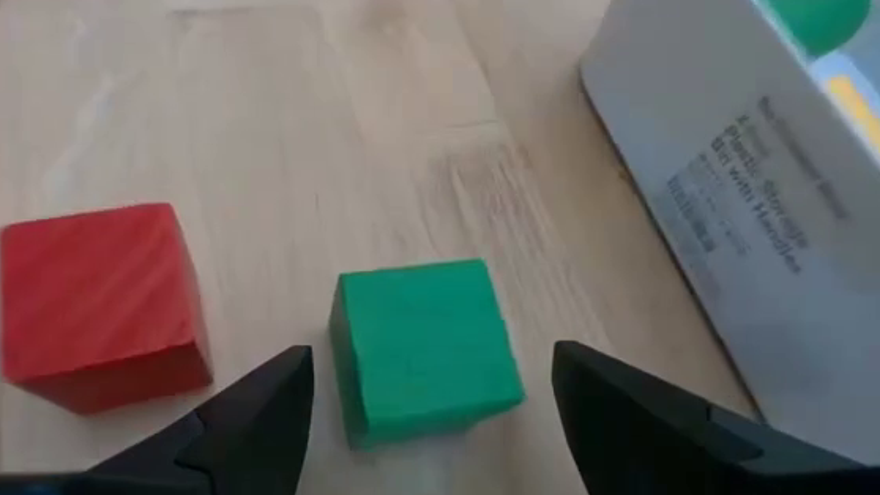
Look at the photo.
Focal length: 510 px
- Is the red cube located at (103, 301) to the right of the robot's fingers? (yes/no)
- No.
- what's the camera-frame offset from the red cube located at (103, 301) to the green cube located at (425, 347) (left/right, up/down, forward/back)? Roughly is fine.
- Right: 5 centimeters, down: 1 centimeter, forward: 1 centimeter.
